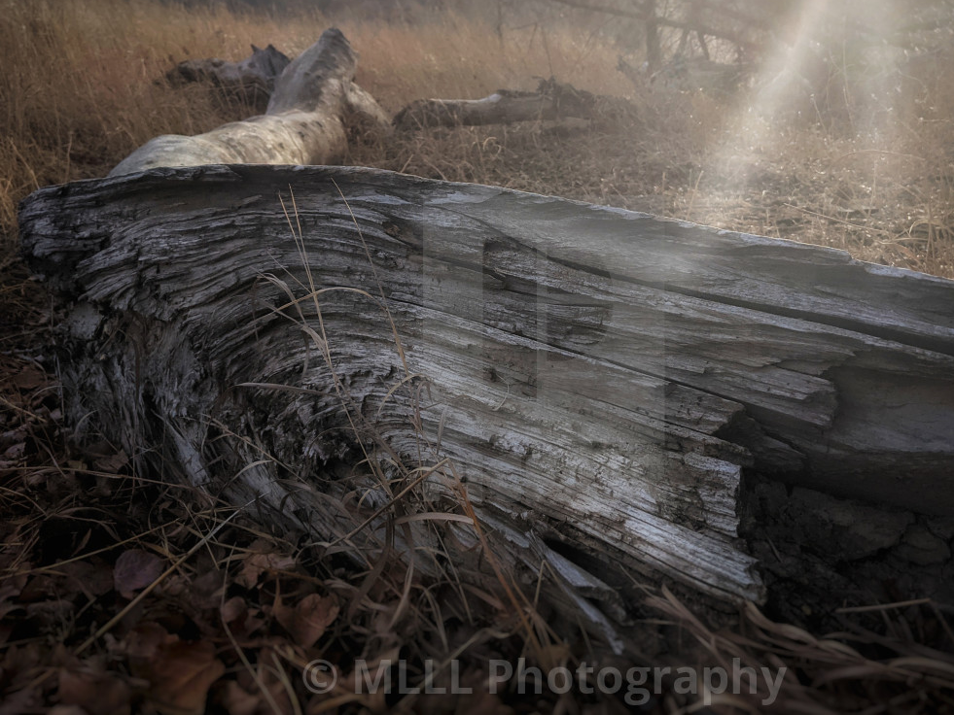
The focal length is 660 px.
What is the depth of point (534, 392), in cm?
124.7
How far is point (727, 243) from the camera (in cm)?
122.2
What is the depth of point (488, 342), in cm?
130.4
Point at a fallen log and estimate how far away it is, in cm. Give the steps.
Position in the image: (283, 120)
Edge pixels: (111, 175), (362, 90)
Apparent size = √((362 - 111)² + (175 - 90)²) = 265 px
True size ≈ 125.0 cm
Depth = focal length · true size / apparent size = 660 · 125.0 / 265 = 311.3 cm
